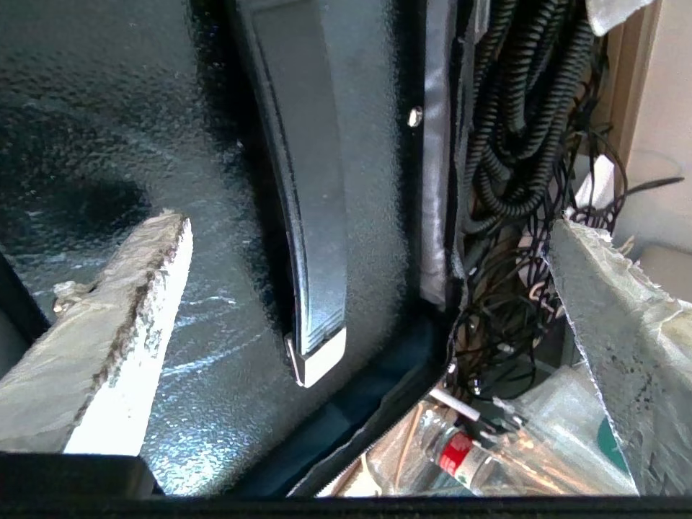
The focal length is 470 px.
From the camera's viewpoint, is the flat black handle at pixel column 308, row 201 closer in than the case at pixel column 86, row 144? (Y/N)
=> N
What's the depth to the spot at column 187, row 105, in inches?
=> roughly 4.8 inches
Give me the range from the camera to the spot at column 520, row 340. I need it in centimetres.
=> roughly 78.2 centimetres
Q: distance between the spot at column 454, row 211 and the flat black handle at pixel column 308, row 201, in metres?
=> roughly 0.106 metres
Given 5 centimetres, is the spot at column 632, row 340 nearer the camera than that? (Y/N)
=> N
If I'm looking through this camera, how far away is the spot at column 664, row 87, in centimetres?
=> roughly 68.7 centimetres
